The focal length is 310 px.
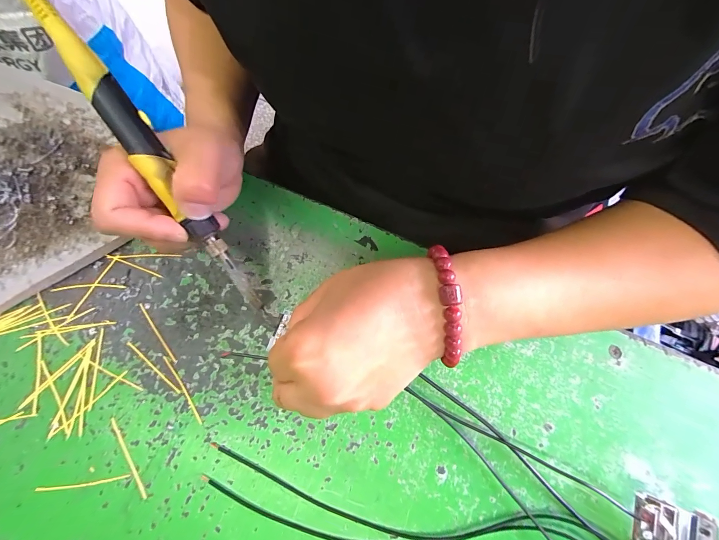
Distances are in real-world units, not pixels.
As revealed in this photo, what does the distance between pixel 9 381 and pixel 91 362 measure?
0.171 ft

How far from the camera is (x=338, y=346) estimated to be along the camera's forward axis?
0.483 ft

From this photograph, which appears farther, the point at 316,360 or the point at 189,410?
the point at 189,410

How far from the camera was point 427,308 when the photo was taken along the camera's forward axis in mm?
153

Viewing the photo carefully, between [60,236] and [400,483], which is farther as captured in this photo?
[60,236]

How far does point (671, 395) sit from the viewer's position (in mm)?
219

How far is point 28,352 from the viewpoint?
212 millimetres

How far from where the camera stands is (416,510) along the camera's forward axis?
0.19m

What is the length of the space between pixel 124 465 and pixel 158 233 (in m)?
0.14

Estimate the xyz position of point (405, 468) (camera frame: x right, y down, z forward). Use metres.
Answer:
(0.028, 0.124, 0.194)

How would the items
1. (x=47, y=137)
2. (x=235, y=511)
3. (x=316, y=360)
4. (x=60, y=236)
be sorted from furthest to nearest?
(x=47, y=137) → (x=60, y=236) → (x=235, y=511) → (x=316, y=360)

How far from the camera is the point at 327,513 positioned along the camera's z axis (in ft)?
0.61

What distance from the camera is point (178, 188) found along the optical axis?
0.17 m

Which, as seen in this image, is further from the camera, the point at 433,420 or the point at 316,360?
the point at 433,420

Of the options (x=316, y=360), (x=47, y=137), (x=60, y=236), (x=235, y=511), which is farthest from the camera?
(x=47, y=137)

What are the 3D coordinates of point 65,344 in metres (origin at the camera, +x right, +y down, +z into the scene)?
(-0.202, 0.051, 0.215)

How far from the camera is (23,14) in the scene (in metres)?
0.40

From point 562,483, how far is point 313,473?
155 mm

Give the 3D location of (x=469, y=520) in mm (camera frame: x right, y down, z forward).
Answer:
(65, 149, 186)

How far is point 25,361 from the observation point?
0.691 ft

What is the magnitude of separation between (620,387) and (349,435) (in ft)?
0.63

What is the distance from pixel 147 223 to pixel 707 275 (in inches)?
11.77
